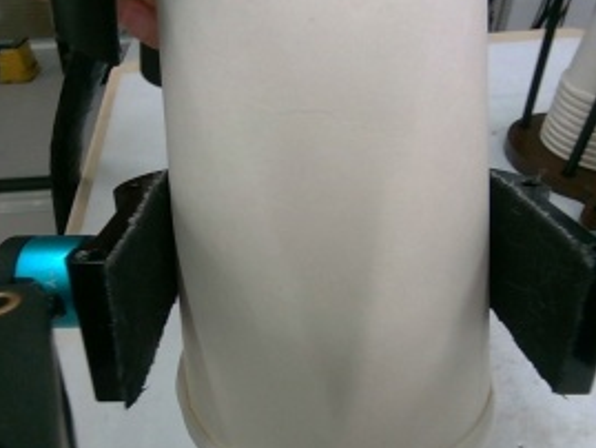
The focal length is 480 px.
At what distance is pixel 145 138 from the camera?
0.367 metres

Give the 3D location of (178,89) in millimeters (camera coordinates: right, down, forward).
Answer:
(-20, -22, 81)

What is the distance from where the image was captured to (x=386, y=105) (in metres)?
0.072

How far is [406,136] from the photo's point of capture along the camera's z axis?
2.91 inches

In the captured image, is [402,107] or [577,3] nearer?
[402,107]

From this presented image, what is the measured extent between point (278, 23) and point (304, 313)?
0.044 m

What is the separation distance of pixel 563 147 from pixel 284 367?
0.296 m

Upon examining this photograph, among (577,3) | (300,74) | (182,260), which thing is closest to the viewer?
(300,74)

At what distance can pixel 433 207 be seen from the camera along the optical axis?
0.078m

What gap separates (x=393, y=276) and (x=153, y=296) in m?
0.044

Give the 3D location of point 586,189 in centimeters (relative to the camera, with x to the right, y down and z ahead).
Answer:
(17.3, -2.1, 29.2)

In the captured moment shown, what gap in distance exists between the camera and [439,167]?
78 millimetres

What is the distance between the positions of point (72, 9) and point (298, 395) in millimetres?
69

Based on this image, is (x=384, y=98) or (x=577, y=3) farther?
(x=577, y=3)

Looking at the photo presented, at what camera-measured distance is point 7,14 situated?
201.0 centimetres

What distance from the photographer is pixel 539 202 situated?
90mm

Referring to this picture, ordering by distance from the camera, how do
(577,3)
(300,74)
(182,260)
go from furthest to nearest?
(577,3) > (182,260) > (300,74)

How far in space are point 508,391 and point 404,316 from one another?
0.145m

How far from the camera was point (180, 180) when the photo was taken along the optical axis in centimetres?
8.5

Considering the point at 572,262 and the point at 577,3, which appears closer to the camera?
the point at 572,262

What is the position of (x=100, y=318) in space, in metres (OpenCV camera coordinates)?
(-0.031, 0.015, 0.074)

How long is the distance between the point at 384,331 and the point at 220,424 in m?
0.038

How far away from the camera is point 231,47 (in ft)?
0.234
